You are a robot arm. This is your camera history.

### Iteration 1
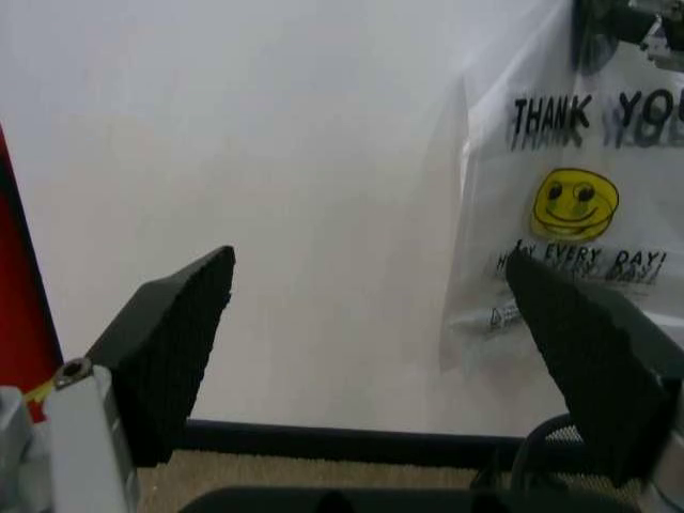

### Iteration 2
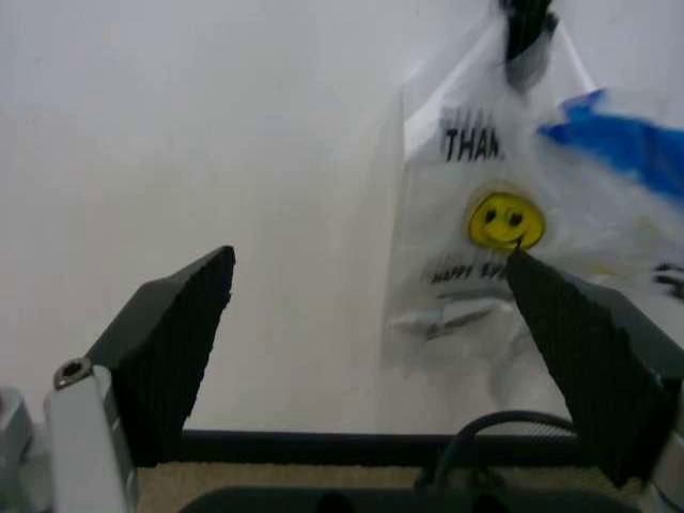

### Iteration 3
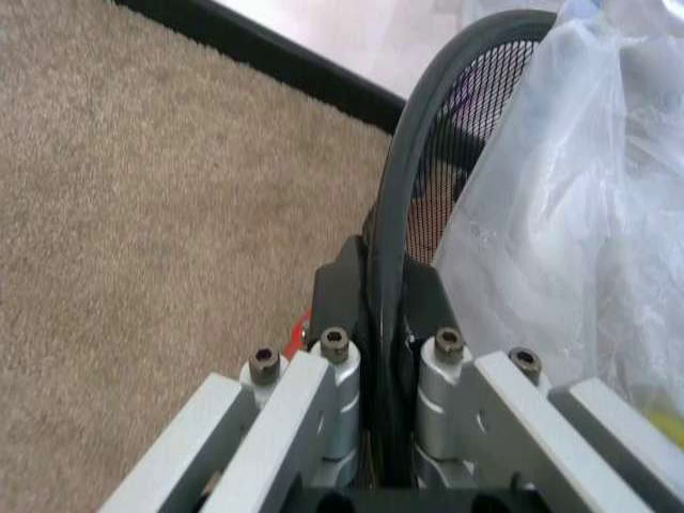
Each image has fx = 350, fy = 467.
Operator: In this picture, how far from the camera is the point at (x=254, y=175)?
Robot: ~40.8 cm
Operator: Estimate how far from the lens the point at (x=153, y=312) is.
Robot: ~33.5 cm
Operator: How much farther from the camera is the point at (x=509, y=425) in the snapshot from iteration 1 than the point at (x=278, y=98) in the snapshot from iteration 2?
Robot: 13.4 cm
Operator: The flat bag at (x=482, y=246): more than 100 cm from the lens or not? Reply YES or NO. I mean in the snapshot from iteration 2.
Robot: NO
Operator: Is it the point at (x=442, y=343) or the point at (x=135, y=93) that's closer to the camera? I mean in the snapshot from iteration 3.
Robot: The point at (x=442, y=343)
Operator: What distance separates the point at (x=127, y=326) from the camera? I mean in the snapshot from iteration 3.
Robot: ~32.4 cm
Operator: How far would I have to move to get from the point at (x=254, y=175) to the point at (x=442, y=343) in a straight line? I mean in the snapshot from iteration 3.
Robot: ~35.7 cm
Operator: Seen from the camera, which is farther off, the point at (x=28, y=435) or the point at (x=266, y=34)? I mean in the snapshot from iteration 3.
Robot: The point at (x=266, y=34)
